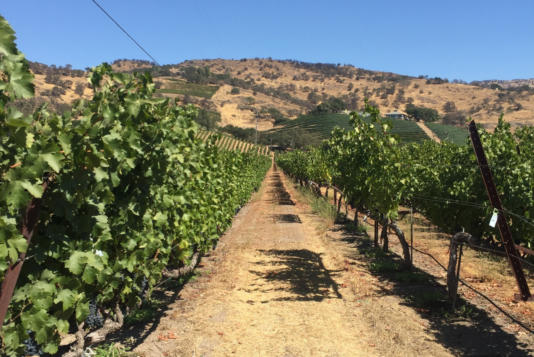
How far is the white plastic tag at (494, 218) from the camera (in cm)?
467.6
